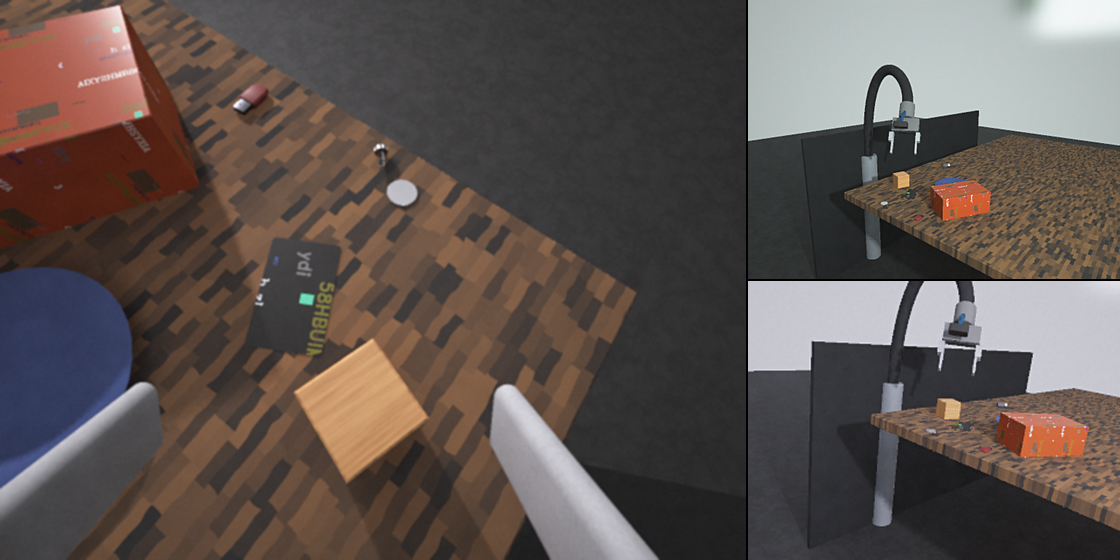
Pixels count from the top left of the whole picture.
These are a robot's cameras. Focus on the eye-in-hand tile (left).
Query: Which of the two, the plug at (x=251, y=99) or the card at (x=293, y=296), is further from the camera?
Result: plug
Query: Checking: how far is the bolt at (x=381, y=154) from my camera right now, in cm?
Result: 29.6
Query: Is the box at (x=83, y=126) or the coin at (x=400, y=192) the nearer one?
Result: box
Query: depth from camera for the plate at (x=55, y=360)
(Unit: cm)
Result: 22.9
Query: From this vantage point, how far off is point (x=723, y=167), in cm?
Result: 111.1
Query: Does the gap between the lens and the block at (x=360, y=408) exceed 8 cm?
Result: Yes.
